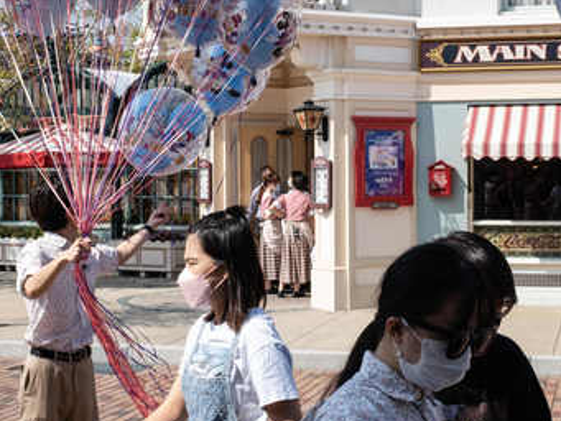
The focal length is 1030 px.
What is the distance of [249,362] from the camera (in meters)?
3.43

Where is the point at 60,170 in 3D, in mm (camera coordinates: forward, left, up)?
(5357, 1133, 208)

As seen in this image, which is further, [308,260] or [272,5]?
[308,260]

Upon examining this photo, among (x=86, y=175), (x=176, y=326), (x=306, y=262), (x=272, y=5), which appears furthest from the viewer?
(x=306, y=262)

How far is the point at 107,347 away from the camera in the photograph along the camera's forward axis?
16.6ft

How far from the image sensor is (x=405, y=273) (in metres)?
2.31

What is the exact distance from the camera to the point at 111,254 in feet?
18.7

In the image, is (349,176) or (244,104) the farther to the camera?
(349,176)

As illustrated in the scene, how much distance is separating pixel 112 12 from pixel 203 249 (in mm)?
2941

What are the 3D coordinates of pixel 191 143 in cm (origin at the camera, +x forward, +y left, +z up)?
(662, 57, 43)

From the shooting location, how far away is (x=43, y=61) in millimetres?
6139

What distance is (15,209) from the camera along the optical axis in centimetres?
2198

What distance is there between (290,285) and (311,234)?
0.99 meters

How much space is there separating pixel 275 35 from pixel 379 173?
26.0ft

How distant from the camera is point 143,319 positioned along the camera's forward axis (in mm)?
13774

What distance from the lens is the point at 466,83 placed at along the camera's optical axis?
15.0m

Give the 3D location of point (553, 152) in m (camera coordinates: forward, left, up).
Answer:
(13.99, -3.76, 0.80)

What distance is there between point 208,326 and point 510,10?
12.1 m

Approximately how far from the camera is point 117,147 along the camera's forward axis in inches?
223

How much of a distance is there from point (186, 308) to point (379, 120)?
386cm

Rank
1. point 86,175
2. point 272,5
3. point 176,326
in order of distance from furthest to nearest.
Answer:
point 176,326 > point 272,5 > point 86,175

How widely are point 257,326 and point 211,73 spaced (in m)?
3.71
